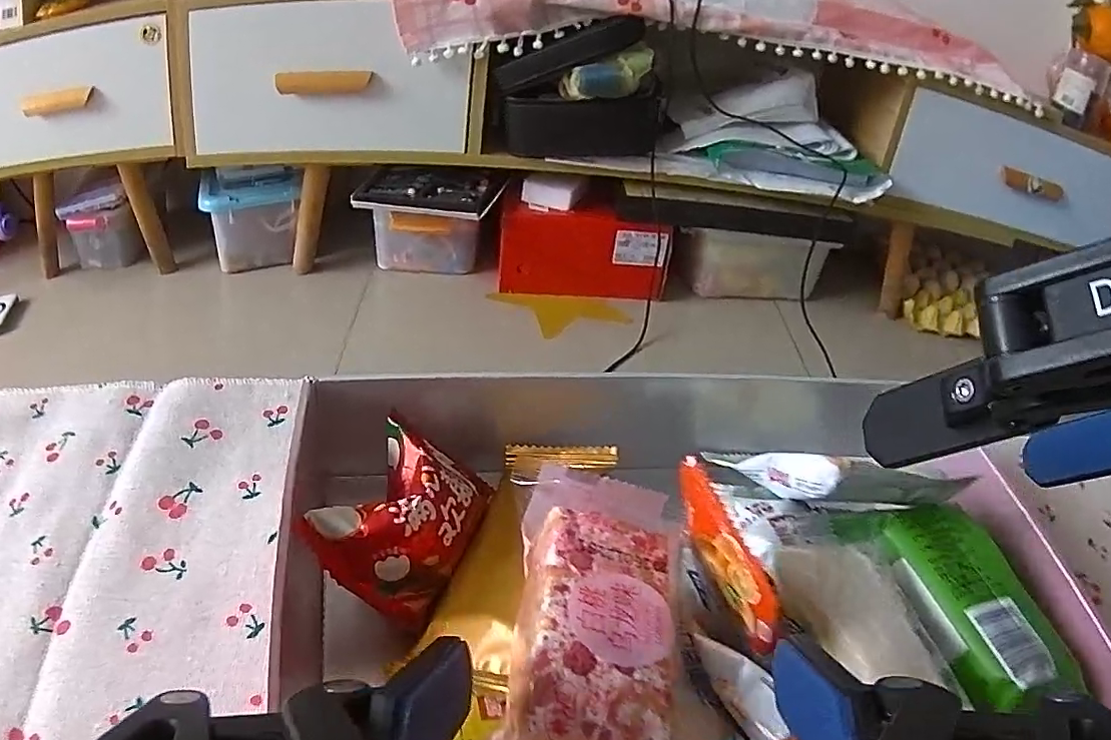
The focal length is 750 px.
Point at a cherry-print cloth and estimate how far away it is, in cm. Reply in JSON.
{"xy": [40, 562], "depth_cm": 20.4}
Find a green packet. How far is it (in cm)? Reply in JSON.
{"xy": [1004, 647], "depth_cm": 19.4}
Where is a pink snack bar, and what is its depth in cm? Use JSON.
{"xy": [591, 683], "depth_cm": 16.1}
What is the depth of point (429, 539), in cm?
21.0
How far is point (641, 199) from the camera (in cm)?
90.0
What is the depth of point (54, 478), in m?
0.231
